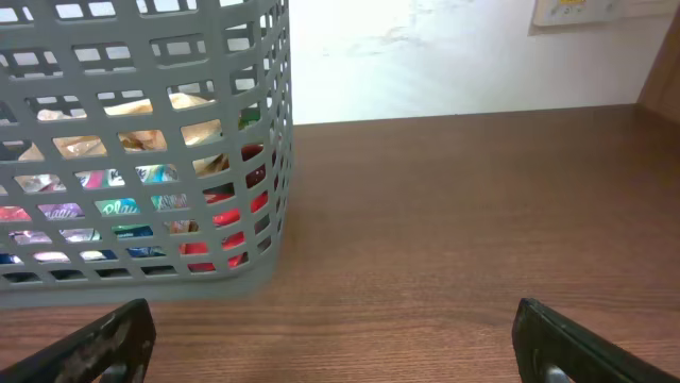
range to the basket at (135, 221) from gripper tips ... 20.0 centimeters.
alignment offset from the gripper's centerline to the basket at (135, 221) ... 14.0 centimeters to the left, then 4.7 centimeters down.
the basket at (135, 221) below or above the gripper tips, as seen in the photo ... Above.
